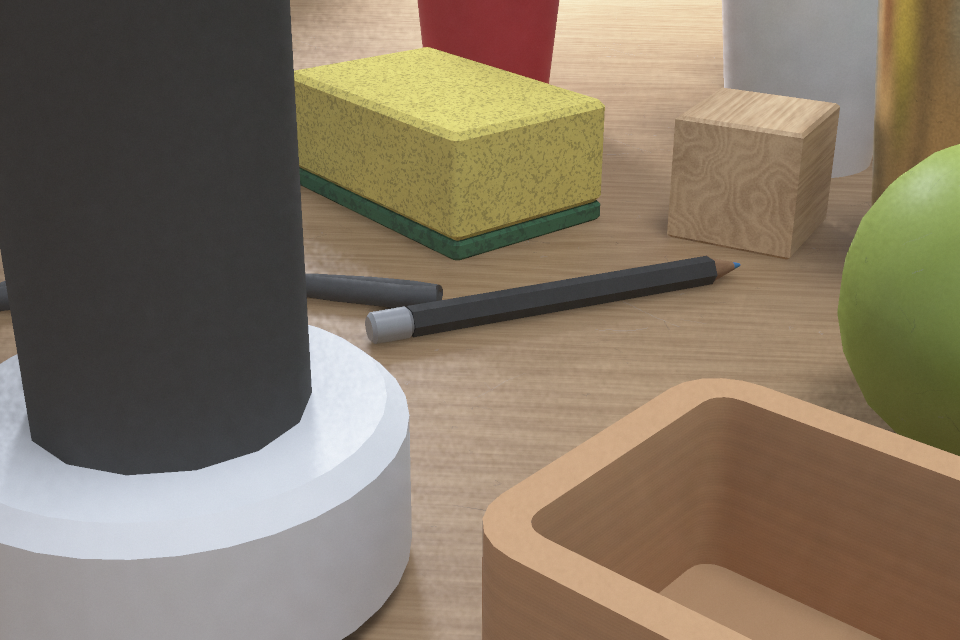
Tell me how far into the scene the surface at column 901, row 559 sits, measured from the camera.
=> 216 millimetres.
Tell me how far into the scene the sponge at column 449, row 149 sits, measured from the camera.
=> 372 millimetres.
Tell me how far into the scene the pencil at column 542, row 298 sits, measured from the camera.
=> 347 millimetres.
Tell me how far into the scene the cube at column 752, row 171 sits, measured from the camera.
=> 383 millimetres.
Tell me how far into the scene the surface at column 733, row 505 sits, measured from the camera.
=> 236 millimetres.
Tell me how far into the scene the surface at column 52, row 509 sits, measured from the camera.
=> 202 millimetres.
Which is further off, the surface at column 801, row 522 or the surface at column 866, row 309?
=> The surface at column 866, row 309.
